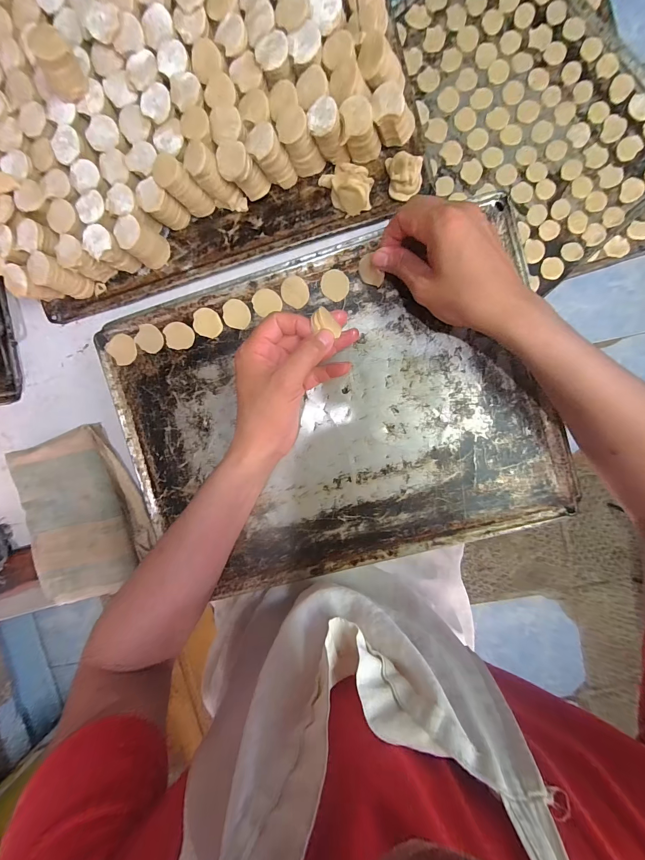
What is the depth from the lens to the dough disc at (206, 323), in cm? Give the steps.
Edge pixels: (207, 307), (207, 338)
Real size across the view: about 3.4 cm
Size in the image = 338 - 307 = 31 px
Focal length: about 320 px
Distance from the camera = focal length * real size / size in the image = 320 * 3.4 / 31 = 35.1 cm
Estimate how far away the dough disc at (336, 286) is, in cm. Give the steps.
Edge pixels: (335, 269), (335, 303)
Real size across the view: about 3.6 cm
Size in the image = 303 - 269 = 34 px
Distance from the camera = focal length * real size / size in the image = 320 * 3.6 / 34 = 33.9 cm
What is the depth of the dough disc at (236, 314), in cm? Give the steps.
Edge pixels: (236, 299), (236, 329)
Real size across the view: about 3.3 cm
Size in the image = 329 - 299 = 30 px
Distance from the camera = focal length * real size / size in the image = 320 * 3.3 / 30 = 35.2 cm
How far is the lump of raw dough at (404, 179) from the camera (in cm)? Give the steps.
Edge pixels: (403, 151), (403, 202)
Real size across the view: about 5.2 cm
Size in the image = 202 - 151 = 51 px
Distance from the camera = focal length * real size / size in the image = 320 * 5.2 / 51 = 32.6 cm
